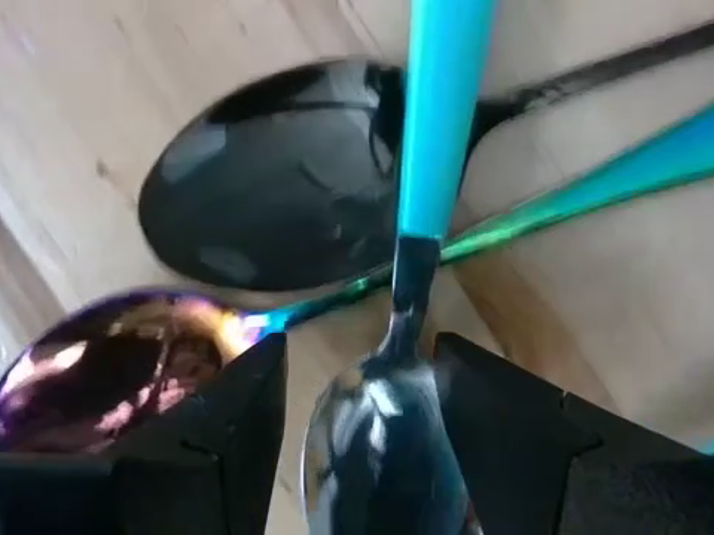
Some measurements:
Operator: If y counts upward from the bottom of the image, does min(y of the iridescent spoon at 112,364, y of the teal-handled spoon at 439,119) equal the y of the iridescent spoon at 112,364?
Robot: Yes.
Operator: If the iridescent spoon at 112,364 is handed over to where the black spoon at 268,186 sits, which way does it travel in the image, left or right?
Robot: Right.
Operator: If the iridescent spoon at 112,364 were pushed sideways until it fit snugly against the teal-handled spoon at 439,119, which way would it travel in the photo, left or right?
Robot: Right.
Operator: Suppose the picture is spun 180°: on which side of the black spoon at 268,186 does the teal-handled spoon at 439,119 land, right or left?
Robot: Left.
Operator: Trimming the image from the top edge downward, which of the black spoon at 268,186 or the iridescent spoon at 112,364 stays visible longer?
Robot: The iridescent spoon.
